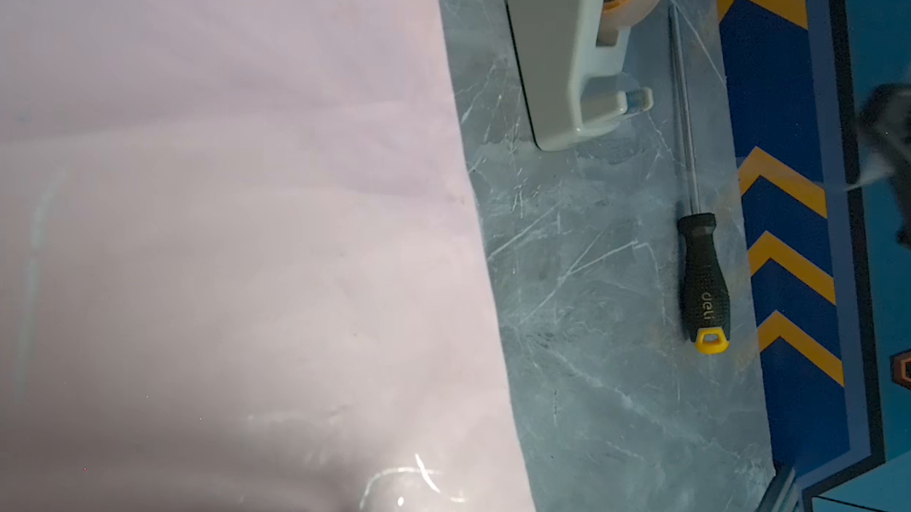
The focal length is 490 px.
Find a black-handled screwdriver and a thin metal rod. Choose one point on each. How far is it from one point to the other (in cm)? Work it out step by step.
Black-handled screwdriver: at (703, 298), depth ≈ 36.2 cm
Thin metal rod: at (674, 24), depth ≈ 38.3 cm
Gap across the image ≈ 20.0 cm
Depth gap = 38.3 - 36.2 = 2.1 cm
Distance = √(gap across the image² + depth gap²) = √(20.0² + 2.1²) = 20.1 cm
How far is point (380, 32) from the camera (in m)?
0.11
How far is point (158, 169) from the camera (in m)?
0.08
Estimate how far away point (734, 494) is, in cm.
44.6
